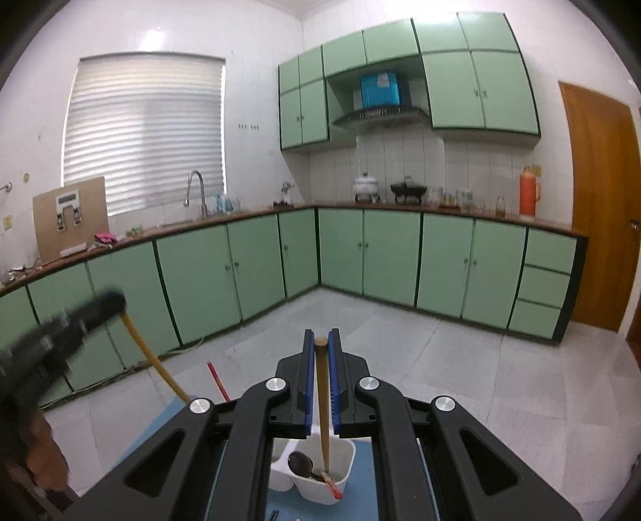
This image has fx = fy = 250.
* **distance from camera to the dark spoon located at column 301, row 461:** 0.2 m
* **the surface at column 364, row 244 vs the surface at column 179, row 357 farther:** The surface at column 364, row 244
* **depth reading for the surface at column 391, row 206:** 1.7 m
